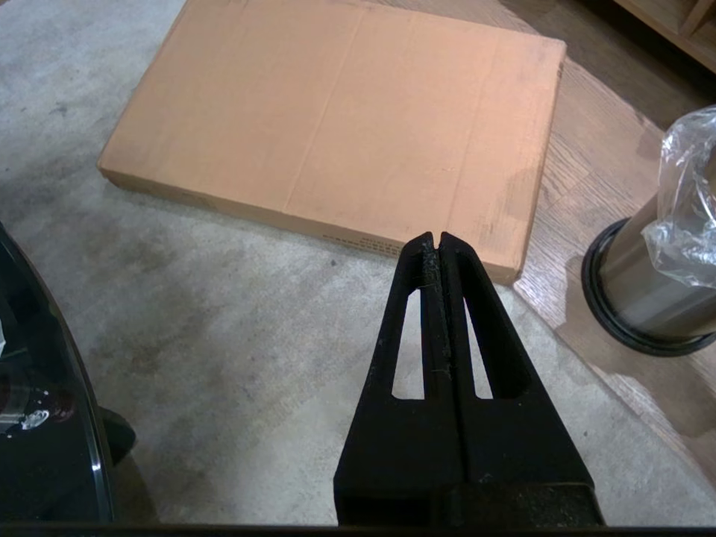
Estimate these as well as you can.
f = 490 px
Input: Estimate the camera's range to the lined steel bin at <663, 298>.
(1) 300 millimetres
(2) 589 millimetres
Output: 2
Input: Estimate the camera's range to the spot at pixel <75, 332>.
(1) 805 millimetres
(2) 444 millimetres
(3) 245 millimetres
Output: 1
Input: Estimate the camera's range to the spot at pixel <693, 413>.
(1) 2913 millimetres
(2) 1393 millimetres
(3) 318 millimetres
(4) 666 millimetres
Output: 4
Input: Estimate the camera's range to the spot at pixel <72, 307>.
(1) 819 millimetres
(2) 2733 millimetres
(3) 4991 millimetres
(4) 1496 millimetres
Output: 1
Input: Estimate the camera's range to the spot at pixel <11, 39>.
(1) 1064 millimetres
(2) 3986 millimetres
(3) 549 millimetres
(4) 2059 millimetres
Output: 1
